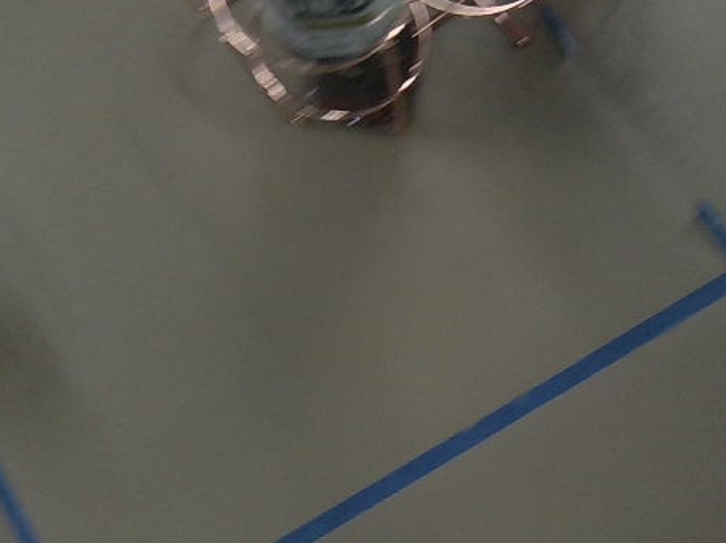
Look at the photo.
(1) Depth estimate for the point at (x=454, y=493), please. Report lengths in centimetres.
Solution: about 36.9 cm
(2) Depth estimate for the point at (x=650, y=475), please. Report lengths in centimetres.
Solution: about 35.9 cm
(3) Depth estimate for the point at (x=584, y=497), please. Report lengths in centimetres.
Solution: about 36.1 cm
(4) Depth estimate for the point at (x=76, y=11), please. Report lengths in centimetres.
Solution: about 42.6 cm
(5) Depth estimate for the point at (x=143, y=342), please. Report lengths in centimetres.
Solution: about 39.7 cm
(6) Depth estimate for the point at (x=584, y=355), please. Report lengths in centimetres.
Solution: about 36.9 cm
